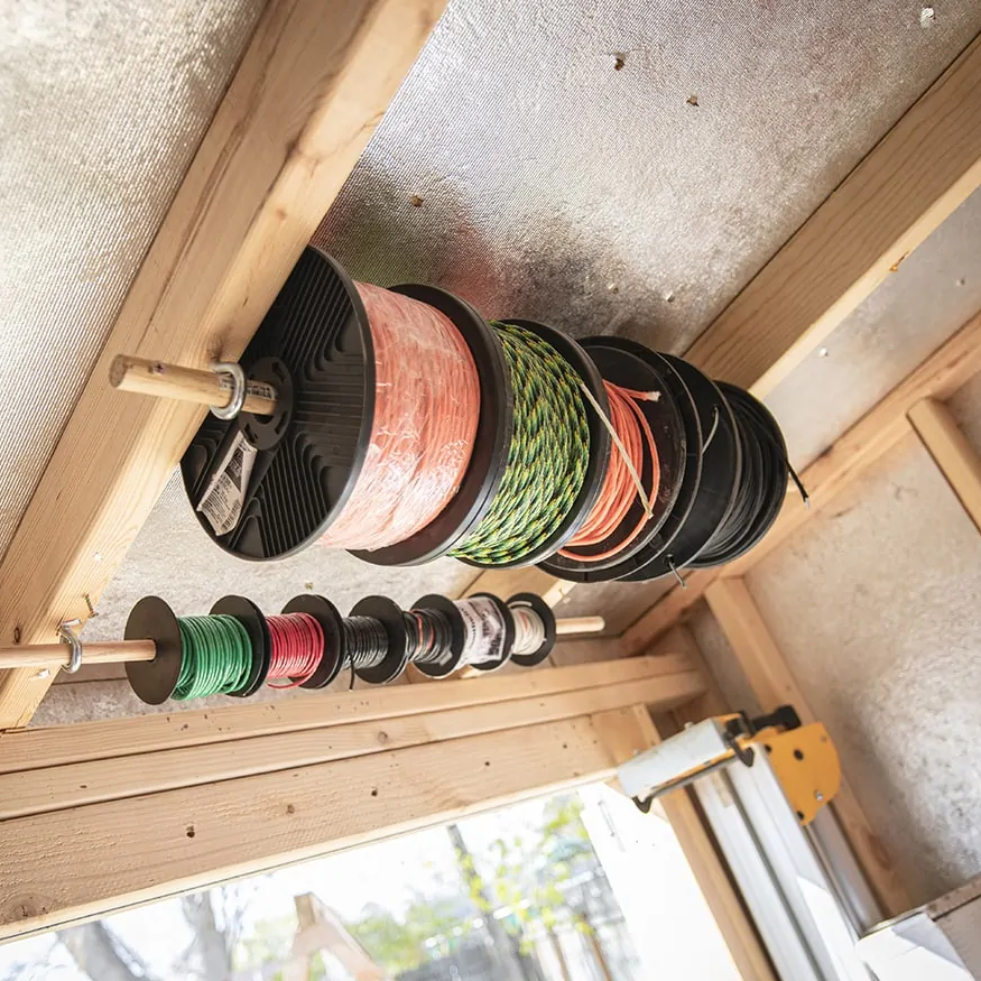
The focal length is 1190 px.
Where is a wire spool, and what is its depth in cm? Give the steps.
Pixel: (353, 417)
Opposite edges: (203, 525), (488, 331)
Apparent size = sqrt((488 - 203)^2 + (525 - 331)^2) = 345 px
Real size ≈ 20.7 cm
Distance = focal length * real size / apparent size = 1190 * 20.7 / 345 = 71.4 cm
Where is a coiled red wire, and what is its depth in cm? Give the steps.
Pixel: (409, 424)
Opposite edges: (391, 545), (428, 308)
Apparent size = sqrt((428 - 391)^2 + (545 - 308)^2) = 240 px
Real size ≈ 14.4 cm
Distance = focal length * real size / apparent size = 1190 * 14.4 / 240 = 71.4 cm
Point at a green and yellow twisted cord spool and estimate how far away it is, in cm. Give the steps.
Pixel: (534, 453)
Opposite edges: (515, 558), (549, 345)
Apparent size = sqrt((549 - 515)^2 + (558 - 345)^2) = 216 px
Real size ≈ 14.3 cm
Distance = focal length * real size / apparent size = 1190 * 14.3 / 216 = 78.8 cm
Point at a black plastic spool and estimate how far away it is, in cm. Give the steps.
Pixel: (301, 418)
Opposite edges: (258, 558), (339, 265)
Apparent size = sqrt((339 - 258)^2 + (558 - 265)^2) = 304 px
Real size ≈ 18.0 cm
Distance = focal length * real size / apparent size = 1190 * 18.0 / 304 = 70.5 cm
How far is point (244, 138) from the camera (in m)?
0.651
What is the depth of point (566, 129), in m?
0.845
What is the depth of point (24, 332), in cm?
74.8
